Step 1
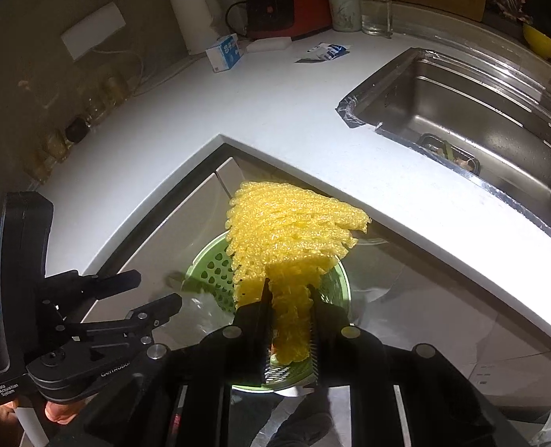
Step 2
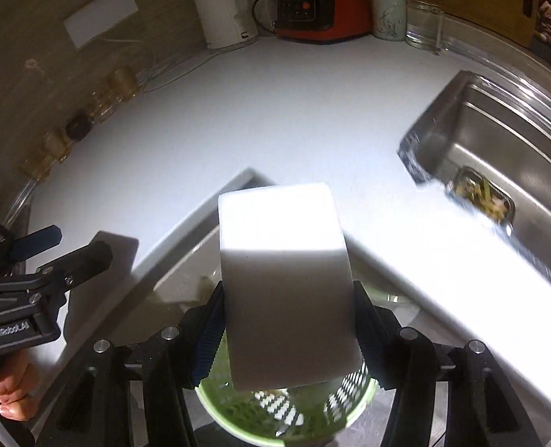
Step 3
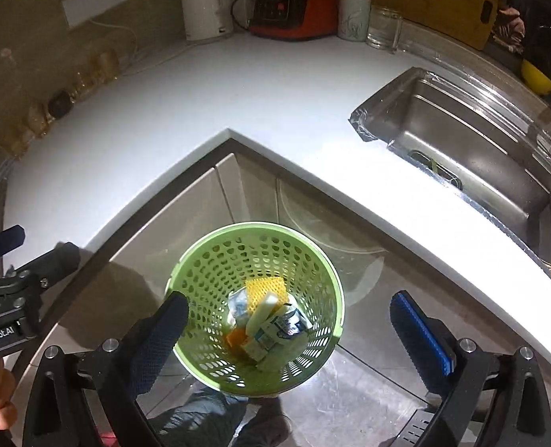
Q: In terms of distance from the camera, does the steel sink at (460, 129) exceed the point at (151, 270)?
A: yes
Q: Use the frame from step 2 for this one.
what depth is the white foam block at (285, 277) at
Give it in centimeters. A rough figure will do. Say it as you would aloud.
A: eleven centimetres
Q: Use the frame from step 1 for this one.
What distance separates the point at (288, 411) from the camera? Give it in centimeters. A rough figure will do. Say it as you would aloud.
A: seventy-six centimetres
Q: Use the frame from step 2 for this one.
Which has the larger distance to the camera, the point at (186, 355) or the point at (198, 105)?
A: the point at (198, 105)
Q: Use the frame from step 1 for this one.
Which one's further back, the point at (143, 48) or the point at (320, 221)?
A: the point at (143, 48)
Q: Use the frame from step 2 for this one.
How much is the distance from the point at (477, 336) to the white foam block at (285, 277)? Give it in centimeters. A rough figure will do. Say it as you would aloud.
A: sixteen centimetres
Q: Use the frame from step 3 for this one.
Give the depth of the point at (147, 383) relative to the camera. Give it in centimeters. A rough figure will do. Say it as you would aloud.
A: seven centimetres
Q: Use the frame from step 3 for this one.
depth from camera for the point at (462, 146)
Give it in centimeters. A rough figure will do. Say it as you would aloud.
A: forty-six centimetres
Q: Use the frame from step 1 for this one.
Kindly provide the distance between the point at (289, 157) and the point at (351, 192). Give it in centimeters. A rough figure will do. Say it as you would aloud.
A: eight centimetres
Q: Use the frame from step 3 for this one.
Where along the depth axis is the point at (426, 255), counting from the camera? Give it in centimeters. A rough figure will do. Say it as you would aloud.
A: nineteen centimetres
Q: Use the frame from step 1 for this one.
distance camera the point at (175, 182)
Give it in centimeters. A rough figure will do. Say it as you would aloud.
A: twenty-nine centimetres
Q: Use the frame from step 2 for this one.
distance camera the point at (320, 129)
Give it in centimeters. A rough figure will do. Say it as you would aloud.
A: twenty-six centimetres
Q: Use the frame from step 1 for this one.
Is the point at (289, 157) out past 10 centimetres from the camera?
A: yes
